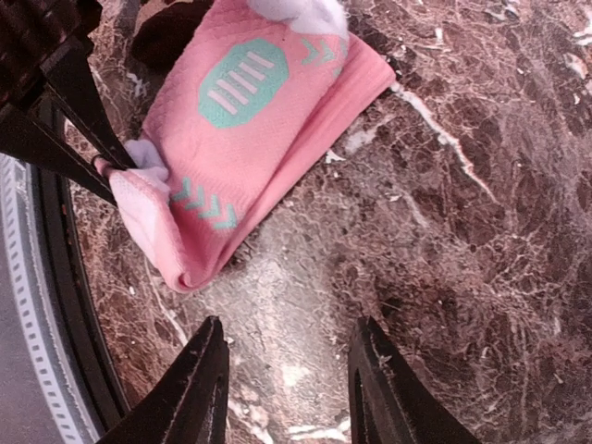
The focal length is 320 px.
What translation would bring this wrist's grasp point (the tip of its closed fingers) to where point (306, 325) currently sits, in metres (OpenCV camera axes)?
(0.008, 0.018, 0.063)

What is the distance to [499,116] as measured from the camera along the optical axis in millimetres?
121

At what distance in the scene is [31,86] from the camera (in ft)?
0.296

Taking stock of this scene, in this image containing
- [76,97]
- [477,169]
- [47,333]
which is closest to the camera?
[76,97]

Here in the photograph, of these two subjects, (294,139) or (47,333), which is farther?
(47,333)

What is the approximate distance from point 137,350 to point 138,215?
0.327 ft

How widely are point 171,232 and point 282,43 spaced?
0.321 ft

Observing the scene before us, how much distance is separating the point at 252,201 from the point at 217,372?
0.086m

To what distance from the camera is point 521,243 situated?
116 mm

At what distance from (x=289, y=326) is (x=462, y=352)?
3.29 inches

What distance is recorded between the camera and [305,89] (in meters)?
0.130

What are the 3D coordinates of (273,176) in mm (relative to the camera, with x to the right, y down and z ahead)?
(-6, -21, 142)

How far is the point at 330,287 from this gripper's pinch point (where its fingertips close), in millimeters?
64

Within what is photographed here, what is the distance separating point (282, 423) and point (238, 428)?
0.028 m

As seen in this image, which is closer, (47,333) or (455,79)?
(455,79)

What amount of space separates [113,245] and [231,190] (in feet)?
0.326

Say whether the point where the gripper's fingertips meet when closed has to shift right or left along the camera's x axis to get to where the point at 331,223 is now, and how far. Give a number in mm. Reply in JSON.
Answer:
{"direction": "right", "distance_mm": 19}

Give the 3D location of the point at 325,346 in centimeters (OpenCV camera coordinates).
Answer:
(1.8, 5.8, 14.1)

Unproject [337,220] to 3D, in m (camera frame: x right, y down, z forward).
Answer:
(0.023, -0.001, 0.142)

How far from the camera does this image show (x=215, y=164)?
0.465 feet

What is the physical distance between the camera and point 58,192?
0.674ft

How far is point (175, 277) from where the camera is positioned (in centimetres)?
12.1

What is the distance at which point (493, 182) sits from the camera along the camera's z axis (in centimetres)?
12.2

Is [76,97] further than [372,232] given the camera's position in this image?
No

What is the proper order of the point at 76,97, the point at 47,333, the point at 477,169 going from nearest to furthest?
the point at 76,97 < the point at 477,169 < the point at 47,333

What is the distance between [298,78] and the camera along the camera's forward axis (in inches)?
5.13

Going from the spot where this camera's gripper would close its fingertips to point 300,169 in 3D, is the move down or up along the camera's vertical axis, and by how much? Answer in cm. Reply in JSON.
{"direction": "up", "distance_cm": 5.4}
